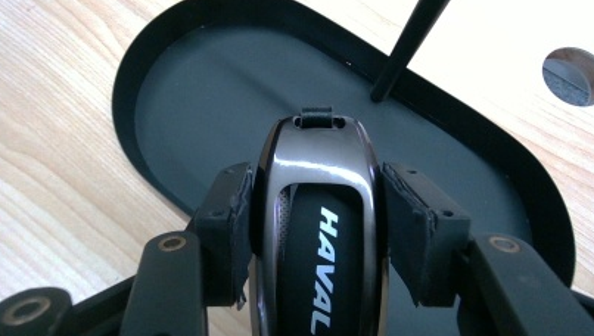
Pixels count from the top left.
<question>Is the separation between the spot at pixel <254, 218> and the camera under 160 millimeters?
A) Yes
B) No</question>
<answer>A</answer>
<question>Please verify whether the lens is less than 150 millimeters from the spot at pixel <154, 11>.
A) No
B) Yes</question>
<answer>A</answer>
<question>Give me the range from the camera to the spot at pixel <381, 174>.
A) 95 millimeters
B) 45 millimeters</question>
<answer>A</answer>
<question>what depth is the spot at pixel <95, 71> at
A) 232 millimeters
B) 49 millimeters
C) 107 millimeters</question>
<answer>A</answer>
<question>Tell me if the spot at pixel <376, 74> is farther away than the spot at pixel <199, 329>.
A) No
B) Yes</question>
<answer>B</answer>
